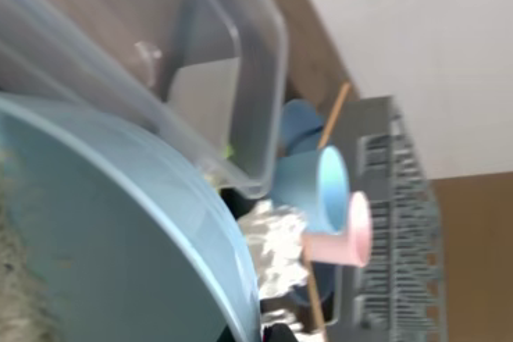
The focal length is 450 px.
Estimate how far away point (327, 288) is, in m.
0.471
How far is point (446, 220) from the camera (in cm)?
113.9
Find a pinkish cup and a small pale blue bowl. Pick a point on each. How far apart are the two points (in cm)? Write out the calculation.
Pinkish cup: at (342, 248), depth ≈ 43.8 cm
Small pale blue bowl: at (312, 186), depth ≈ 36.5 cm
Offset across the image ≈ 7.1 cm
Depth offset = 43.8 - 36.5 = 7.3 cm
Distance = sqrt(offset across the image^2 + depth offset^2) = sqrt(7.1^2 + 7.3^2) = 10.2 cm
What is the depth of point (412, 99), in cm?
87.1
